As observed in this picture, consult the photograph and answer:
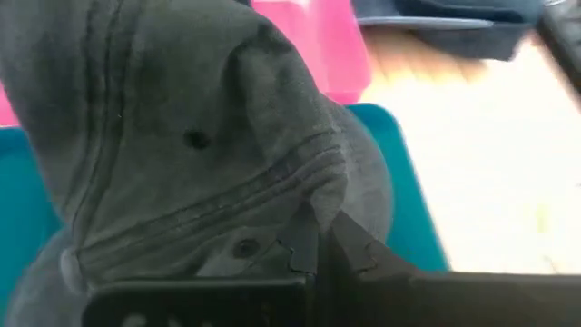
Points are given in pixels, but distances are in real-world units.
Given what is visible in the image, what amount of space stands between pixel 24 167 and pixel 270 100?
0.592ft

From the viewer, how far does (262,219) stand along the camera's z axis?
0.111 metres

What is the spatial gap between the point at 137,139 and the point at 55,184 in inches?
1.51

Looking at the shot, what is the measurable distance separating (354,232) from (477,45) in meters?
0.320

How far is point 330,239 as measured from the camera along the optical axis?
0.262ft

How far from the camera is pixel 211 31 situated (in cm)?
10.0

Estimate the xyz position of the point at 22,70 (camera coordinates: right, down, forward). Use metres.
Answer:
(-0.093, -0.033, 0.102)

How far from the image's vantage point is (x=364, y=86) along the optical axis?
0.702 ft

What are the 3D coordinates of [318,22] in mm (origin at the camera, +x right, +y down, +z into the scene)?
(30, -144, 294)

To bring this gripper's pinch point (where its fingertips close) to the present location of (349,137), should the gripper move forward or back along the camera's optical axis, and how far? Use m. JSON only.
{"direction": "forward", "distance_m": 0.024}

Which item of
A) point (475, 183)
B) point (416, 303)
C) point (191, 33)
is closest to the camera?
point (416, 303)

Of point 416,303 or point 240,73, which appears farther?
point 240,73

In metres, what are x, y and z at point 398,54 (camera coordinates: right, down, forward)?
(0.119, -0.118, 0.314)

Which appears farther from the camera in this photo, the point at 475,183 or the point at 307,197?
the point at 475,183

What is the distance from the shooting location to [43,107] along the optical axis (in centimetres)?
10.7

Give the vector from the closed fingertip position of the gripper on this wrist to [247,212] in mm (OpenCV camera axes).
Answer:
(-26, -1, 2)

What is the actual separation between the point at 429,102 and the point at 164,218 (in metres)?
0.277

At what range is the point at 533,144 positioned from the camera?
0.293 metres

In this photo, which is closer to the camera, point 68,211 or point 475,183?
point 68,211

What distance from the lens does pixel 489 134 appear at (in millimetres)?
290

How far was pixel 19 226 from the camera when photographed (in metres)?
0.174

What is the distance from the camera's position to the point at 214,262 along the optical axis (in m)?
0.110

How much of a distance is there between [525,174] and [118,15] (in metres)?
0.341

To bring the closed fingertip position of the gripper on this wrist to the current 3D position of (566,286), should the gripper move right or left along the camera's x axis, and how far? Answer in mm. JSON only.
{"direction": "right", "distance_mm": 24}

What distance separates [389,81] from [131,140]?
0.259 m

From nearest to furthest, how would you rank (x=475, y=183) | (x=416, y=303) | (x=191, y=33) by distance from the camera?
1. (x=416, y=303)
2. (x=191, y=33)
3. (x=475, y=183)

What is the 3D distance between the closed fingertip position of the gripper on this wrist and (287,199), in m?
0.012
